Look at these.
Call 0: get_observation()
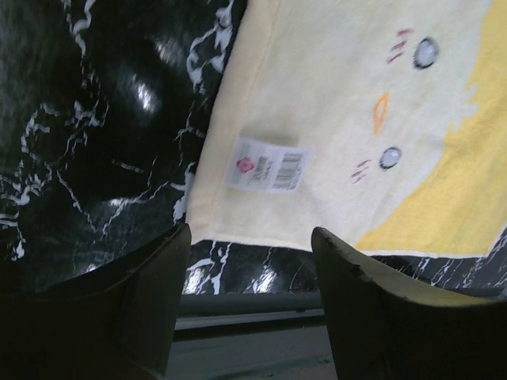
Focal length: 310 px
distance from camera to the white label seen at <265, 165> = 0.172 m
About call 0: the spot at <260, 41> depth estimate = 0.148 m
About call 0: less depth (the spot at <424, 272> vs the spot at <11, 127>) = the spot at <11, 127>
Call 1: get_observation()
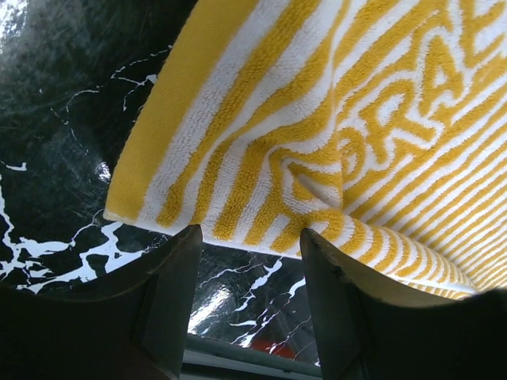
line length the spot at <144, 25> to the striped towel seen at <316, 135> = 0.079 m
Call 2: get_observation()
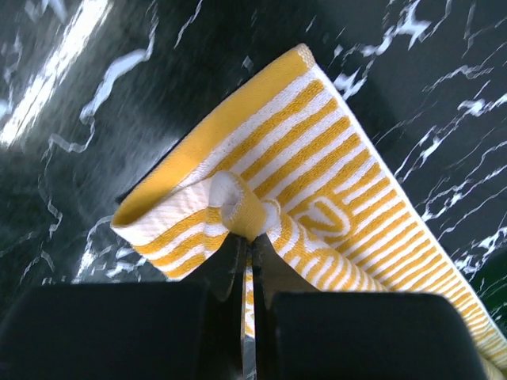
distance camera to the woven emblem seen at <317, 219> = 0.222 m
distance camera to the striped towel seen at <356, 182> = 0.215 m
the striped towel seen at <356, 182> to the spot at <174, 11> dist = 0.151 m
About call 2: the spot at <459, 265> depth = 0.316 m
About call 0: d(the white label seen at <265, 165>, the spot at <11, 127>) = 0.115 m
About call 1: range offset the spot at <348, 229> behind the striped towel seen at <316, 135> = 0.033 m
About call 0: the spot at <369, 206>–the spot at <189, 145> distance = 0.161 m
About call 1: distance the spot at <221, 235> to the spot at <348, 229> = 0.070 m
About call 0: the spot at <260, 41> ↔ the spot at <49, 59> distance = 0.089 m
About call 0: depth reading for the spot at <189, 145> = 0.158 m
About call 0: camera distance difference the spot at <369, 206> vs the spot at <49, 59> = 0.136 m
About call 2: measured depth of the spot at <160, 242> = 0.192 m
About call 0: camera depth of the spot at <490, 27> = 0.217 m
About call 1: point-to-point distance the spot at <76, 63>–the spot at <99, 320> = 0.094 m
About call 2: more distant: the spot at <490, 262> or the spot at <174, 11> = the spot at <490, 262>
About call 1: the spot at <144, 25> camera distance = 0.107 m
